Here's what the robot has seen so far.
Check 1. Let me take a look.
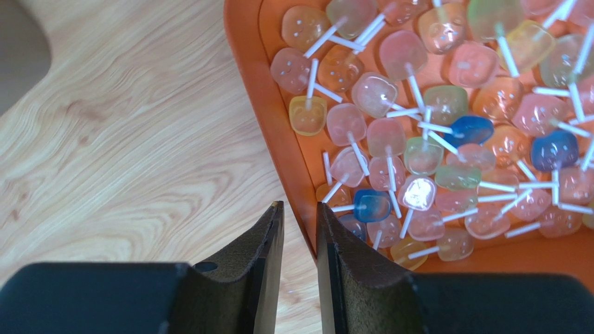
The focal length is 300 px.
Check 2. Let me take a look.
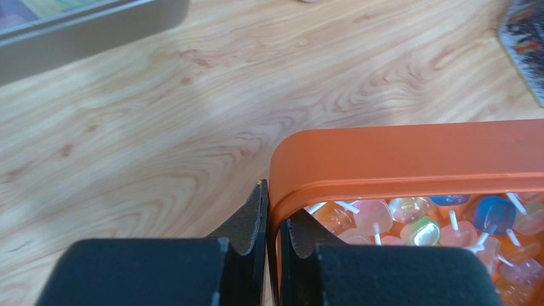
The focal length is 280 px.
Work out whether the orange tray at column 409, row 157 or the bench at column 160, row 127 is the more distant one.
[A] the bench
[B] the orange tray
A
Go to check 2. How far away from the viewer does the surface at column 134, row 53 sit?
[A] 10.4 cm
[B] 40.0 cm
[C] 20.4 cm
C
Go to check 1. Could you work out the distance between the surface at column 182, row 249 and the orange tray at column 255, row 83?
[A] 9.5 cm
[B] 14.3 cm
B
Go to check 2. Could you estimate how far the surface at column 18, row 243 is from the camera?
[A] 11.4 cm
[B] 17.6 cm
B
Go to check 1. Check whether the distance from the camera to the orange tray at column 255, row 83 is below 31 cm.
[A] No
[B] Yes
B
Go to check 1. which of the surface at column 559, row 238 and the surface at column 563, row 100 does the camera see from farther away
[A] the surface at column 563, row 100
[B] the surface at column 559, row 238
B
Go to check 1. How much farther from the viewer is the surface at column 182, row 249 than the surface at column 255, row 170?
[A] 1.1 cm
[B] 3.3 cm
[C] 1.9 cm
B
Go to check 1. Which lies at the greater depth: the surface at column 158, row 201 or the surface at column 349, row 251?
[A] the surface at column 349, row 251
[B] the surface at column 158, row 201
B
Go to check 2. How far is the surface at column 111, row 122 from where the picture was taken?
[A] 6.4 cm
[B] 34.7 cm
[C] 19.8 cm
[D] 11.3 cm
C
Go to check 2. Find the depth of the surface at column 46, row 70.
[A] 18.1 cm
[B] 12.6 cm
A
